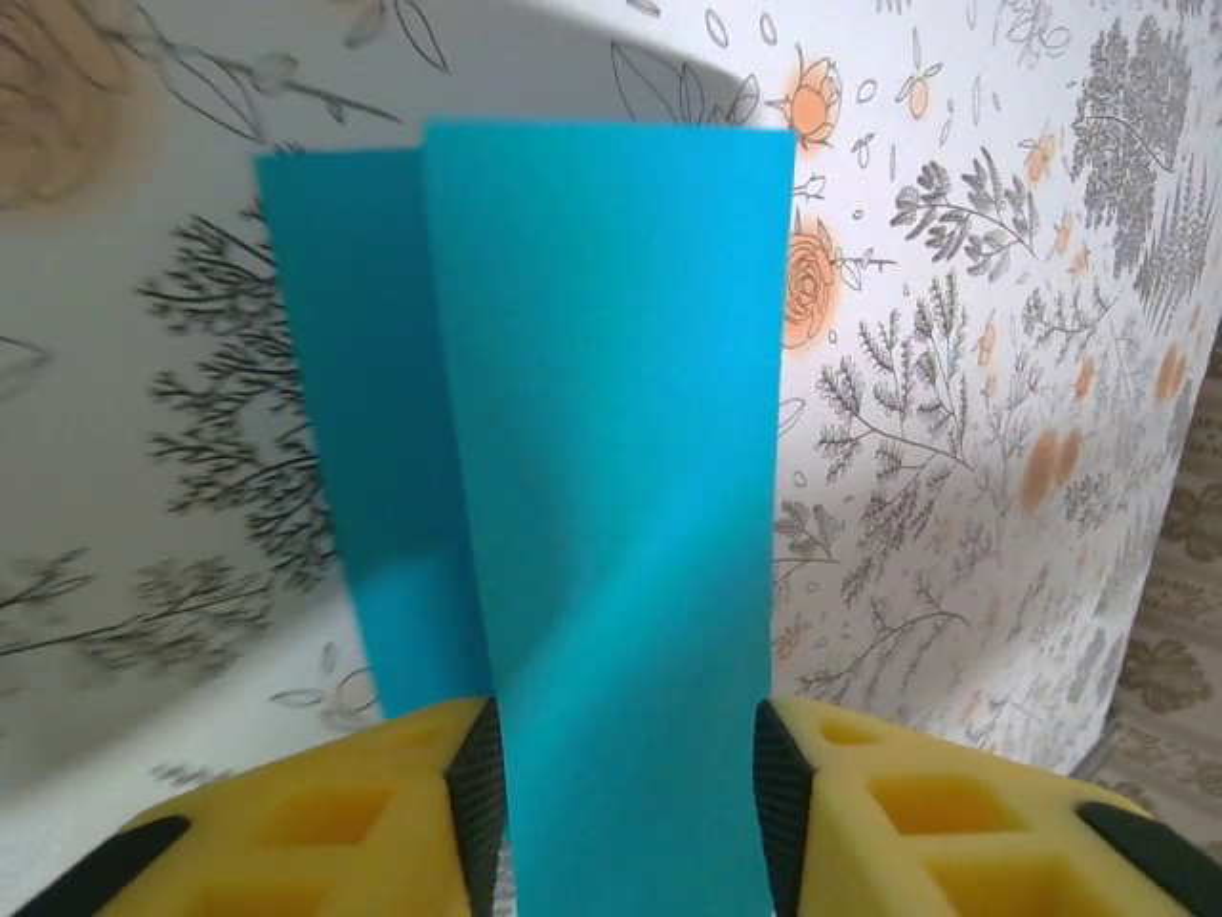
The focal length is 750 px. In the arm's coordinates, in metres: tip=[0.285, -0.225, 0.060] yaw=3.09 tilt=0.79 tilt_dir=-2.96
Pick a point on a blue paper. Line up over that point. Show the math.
Blue paper: at (346, 214)
Spot straight below the gripper: (486, 640)
Error right in the image ≈ -0.013 m
Error up in the image ≈ 0.062 m
Image right, in the arm's axes = (cos(yaw), sin(yaw)) = (cos(3.09), sin(3.09)) = (-0.999, 0.052)
Image up, in the arm's axes = (-sin(yaw), cos(yaw)) = (-0.052, -0.999)
Move = error right × image right + error up × image up = -0.013 × (-0.999, 0.052) + 0.062 × (-0.052, -0.999) = (0.010, -0.063) m
Target = tip + move = (0.285, -0.225) + (0.010, -0.063) = (0.295, -0.288) m
Distance to move = √(0.010² + (-0.063)²) = 0.064 m
Lined up to begin with (within 0.02 m)? 0.064 ≥ 0.02, so no
